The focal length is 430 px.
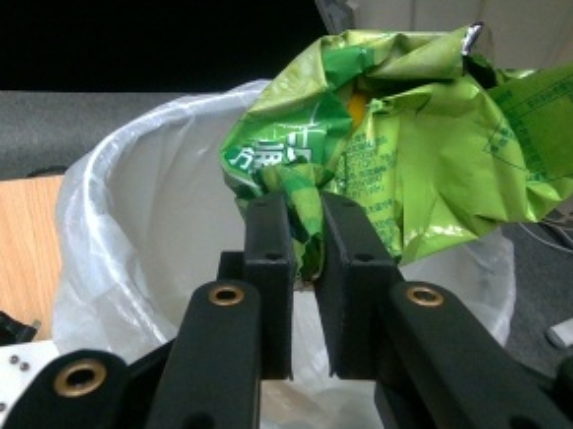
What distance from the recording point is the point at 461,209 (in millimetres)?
123

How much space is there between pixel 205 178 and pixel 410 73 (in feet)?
0.61

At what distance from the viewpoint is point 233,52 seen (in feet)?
4.68

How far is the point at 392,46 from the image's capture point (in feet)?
0.41

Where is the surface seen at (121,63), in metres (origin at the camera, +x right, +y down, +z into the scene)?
(-0.522, -0.475, 1.307)

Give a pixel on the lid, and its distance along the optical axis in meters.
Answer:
(434,0), 0.191 meters

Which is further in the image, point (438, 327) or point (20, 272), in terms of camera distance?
point (20, 272)

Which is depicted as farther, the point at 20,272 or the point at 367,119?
the point at 20,272

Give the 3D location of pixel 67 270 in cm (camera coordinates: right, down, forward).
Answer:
(-8.6, 2.2, 16.2)

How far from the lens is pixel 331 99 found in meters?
0.12

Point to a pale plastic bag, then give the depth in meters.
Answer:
(127, 199), 0.218 meters

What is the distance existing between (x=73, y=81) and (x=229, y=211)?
1.22 meters

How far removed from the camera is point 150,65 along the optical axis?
1.35 meters

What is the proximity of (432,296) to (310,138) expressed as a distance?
62 mm

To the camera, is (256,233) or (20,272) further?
(20,272)

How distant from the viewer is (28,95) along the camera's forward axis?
135.1 cm

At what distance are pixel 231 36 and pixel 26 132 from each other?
27.91 inches

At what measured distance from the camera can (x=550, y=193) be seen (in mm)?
118

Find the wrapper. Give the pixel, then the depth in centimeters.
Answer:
(434, 140), 12.6 centimeters

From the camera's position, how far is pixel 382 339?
0.252 feet
